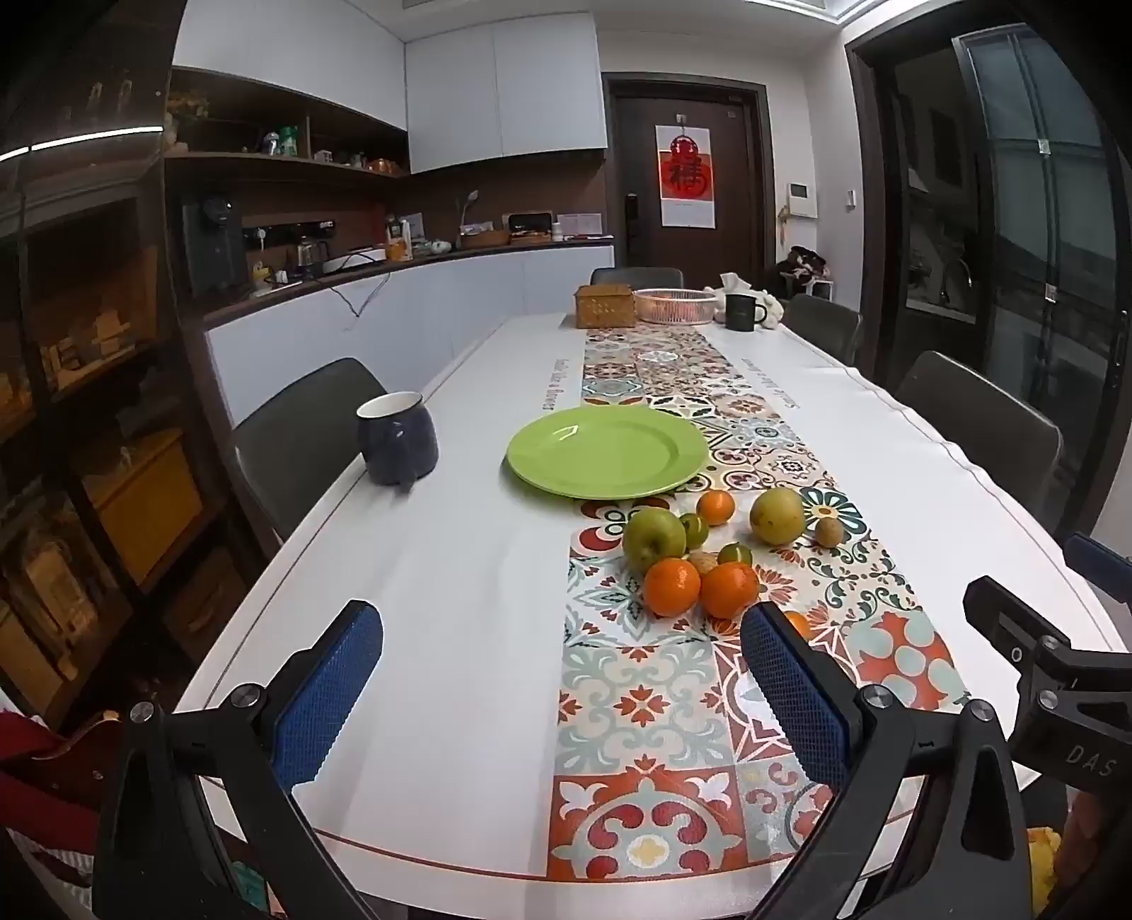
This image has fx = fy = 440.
[request] Photographed from the same distance, which would take up more pixels in the image, the dark blue mug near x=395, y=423 or the fruit near x=670, y=592?
[reply] the dark blue mug
[request] If they were matching objects, which would take up fewer pixels in this wrist-camera shot, the dark blue mug or the fruit near x=670, y=592?
[reply] the dark blue mug
[request] If the ratio of the length of the dark blue mug to the length of the fruit near x=670, y=592 were reported as less than 1, would that be an error?
[reply] yes
[request] Judging sizes from this photo as if everything were the same distance away, would you overestimate or underestimate the size of the fruit near x=670, y=592 relative to the dark blue mug?
[reply] overestimate
[request] If someone blew on the dark blue mug from the side facing away from the middle of the photo, which way would it drift in the image, right or left?
[reply] right
[request] A vertical line starts at the photo's centre and slides sideways. To reach a side edge without ever crossing the dark blue mug, which way should it slide, right or left?
[reply] right
